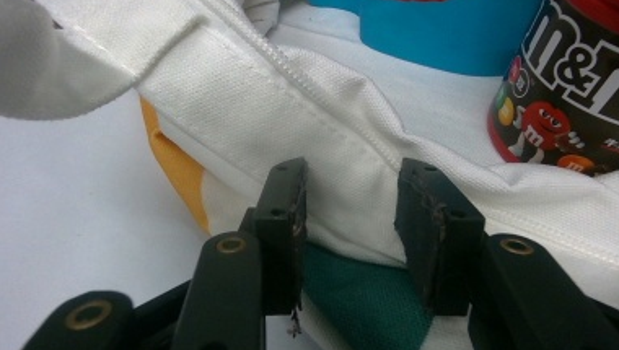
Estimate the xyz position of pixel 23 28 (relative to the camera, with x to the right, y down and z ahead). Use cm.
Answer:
(-5.2, -2.7, 6.5)

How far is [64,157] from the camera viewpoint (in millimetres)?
151

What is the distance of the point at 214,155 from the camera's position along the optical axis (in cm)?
10.7

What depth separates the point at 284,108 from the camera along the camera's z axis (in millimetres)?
99

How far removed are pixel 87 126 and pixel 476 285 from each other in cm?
16.8

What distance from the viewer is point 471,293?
0.223ft

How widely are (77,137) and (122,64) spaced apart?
8.4 centimetres

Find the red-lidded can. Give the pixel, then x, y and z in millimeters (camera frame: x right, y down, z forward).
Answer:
(592,83), at (75, -24, 91)

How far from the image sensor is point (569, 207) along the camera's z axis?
9.9cm

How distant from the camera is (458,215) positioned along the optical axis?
0.223 ft

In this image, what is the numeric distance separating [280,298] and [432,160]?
0.05m

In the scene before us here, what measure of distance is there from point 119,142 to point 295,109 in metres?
0.09

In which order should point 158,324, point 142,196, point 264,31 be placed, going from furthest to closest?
1. point 264,31
2. point 142,196
3. point 158,324

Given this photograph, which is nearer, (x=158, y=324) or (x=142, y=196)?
(x=158, y=324)

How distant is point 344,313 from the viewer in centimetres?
9.4

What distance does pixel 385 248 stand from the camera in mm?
94

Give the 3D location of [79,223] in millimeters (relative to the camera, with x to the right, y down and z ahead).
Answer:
(-84, 18, 131)
